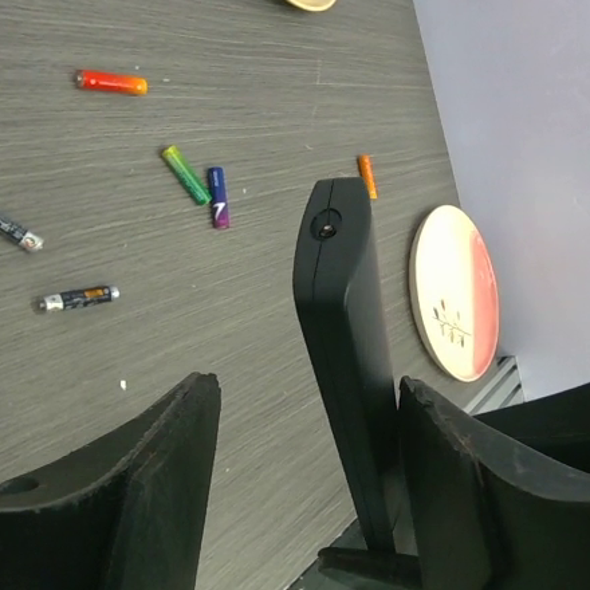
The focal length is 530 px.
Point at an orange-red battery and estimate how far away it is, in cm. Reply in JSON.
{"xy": [87, 79], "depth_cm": 30.0}
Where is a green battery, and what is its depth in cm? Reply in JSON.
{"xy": [172, 154], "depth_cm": 34.1}
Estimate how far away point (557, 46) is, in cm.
60.0
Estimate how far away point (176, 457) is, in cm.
10.0
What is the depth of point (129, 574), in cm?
7.5
